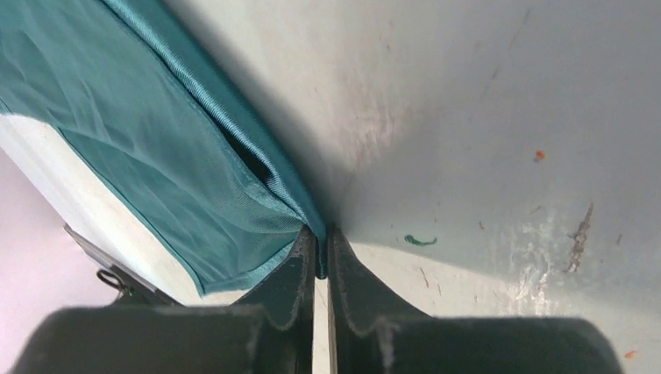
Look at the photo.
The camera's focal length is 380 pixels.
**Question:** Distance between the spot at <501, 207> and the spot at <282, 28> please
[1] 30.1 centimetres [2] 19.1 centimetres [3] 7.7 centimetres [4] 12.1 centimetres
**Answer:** [3] 7.7 centimetres

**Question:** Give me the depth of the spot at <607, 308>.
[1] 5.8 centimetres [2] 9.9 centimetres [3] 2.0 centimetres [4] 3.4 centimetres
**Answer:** [2] 9.9 centimetres

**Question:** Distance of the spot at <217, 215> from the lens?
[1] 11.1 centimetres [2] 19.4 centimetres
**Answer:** [2] 19.4 centimetres

